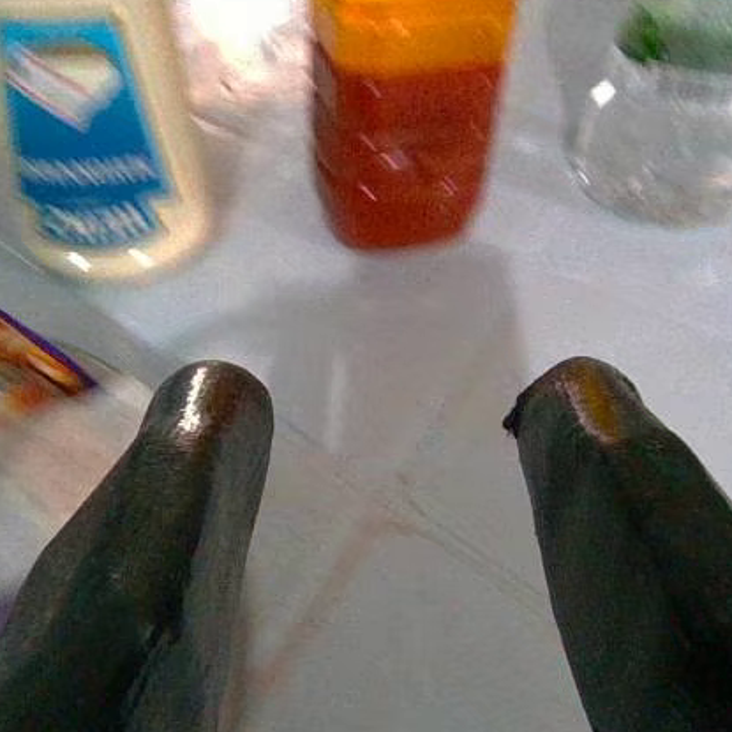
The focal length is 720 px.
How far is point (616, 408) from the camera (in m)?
0.08
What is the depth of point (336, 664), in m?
0.14
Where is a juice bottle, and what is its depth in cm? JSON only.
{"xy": [411, 97], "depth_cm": 20.3}
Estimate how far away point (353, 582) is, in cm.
15.0
